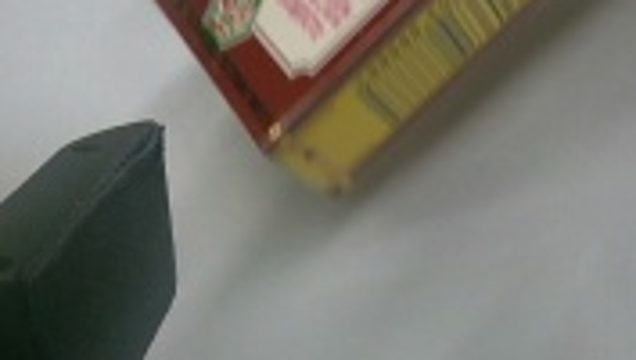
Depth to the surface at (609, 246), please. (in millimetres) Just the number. 142
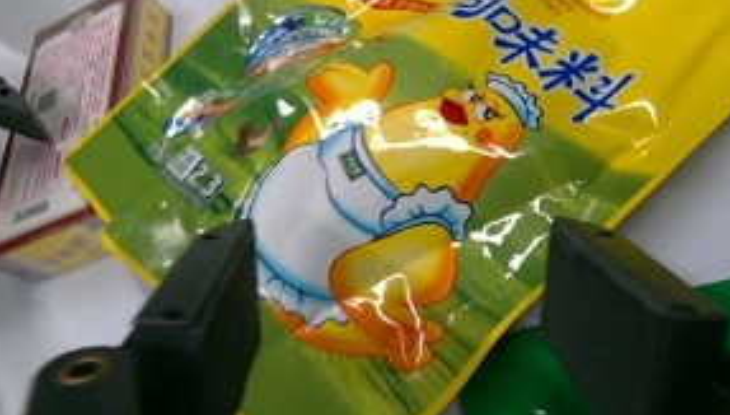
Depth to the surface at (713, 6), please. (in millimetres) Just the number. 144
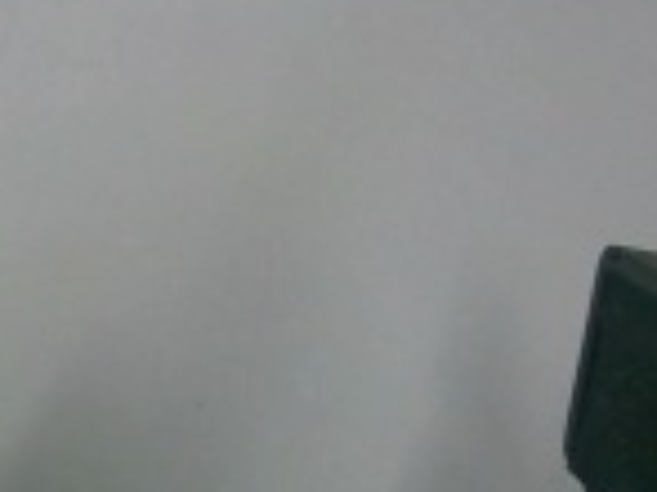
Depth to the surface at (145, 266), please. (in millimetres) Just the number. 136
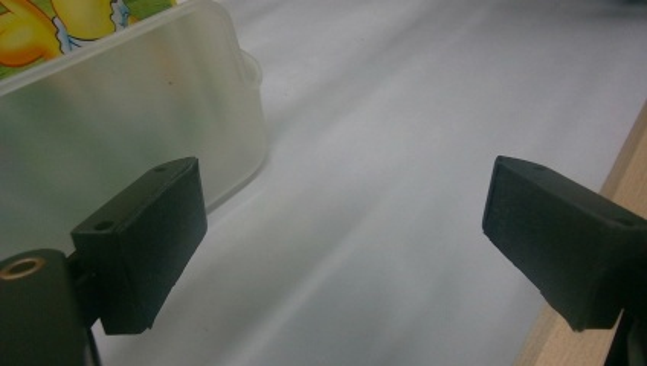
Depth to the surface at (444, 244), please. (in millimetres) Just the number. 143
